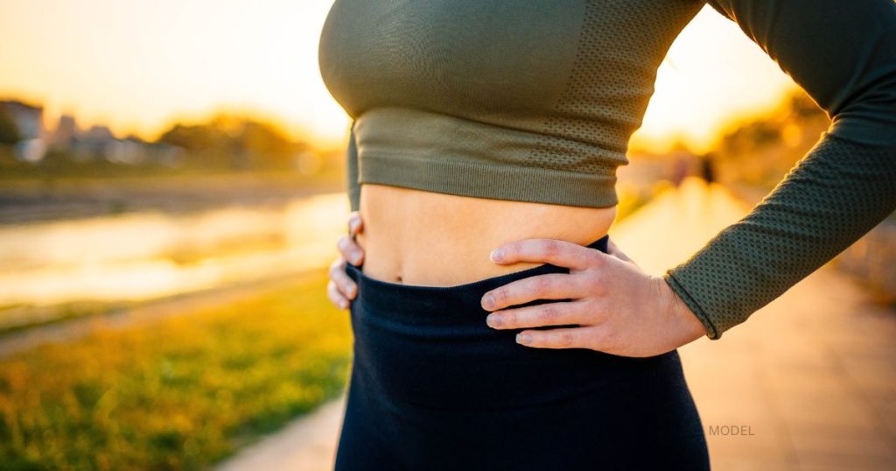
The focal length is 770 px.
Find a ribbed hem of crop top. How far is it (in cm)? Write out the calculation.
Location: (472, 160)
Opposite edges: (351, 137), (614, 185)
Size in pixels = sqrt((614 - 351)**2 + (185 - 137)**2) = 267 px
Physical size ~ 24.9 cm
Depth = focal length * physical size / size in pixels = 770 * 24.9 / 267 = 71.8 cm
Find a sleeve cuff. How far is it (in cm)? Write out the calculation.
Location: (693, 305)
Opposite edges: (666, 270), (718, 338)
Size in pixels = sqrt((718 - 666)**2 + (338 - 270)**2) = 86 px
Physical size ~ 7.5 cm
Depth = focal length * physical size / size in pixels = 770 * 7.5 / 86 = 67.2 cm
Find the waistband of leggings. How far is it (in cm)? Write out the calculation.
Location: (441, 294)
Opposite edges: (353, 303), (605, 251)
Size in pixels = sqrt((605 - 353)**2 + (303 - 251)**2) = 257 px
Physical size ~ 24.3 cm
Depth = focal length * physical size / size in pixels = 770 * 24.3 / 257 = 72.8 cm
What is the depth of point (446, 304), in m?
0.709
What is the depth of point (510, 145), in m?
0.694
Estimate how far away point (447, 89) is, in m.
0.694
